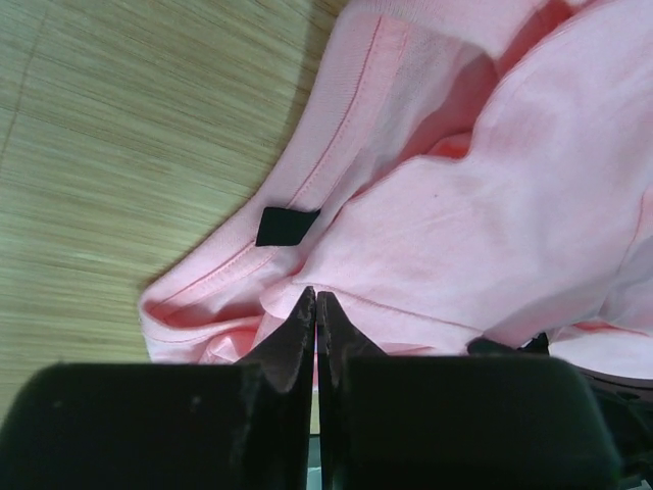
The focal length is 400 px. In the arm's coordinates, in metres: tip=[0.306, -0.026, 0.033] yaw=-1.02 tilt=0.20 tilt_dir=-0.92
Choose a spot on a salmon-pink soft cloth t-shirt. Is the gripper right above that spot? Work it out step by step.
Salmon-pink soft cloth t-shirt: pixel (470, 148)
Where the gripper would land: (310, 261)
Error right in the picture ≈ 0.051 m
Error up in the picture ≈ 0.051 m
Picture right, in the arm's axes = (cos(yaw), sin(yaw)) = (cos(-1.02), sin(-1.02)) = (0.523, -0.852)
Picture up, in the arm's axes = (-sin(yaw), cos(yaw)) = (0.852, 0.523)
Move = error right × picture right + error up × picture up = 0.051 × (0.523, -0.852) + 0.051 × (0.852, 0.523) = (0.070, -0.017) m
Target = tip + move = (0.306, -0.026) + (0.070, -0.017) = (0.376, -0.043) m
Distance to move = √(0.070² + (-0.017)²) = 0.072 m
Lined up (within 0.02 m)? 0.072 ≥ 0.02, so no
